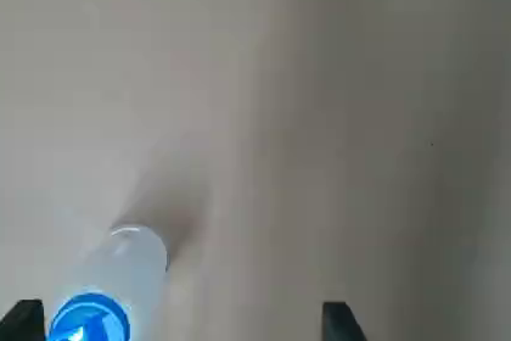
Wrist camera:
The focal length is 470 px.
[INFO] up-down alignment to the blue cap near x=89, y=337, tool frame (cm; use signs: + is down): 12
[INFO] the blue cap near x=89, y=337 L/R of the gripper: left
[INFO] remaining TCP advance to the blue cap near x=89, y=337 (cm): 19
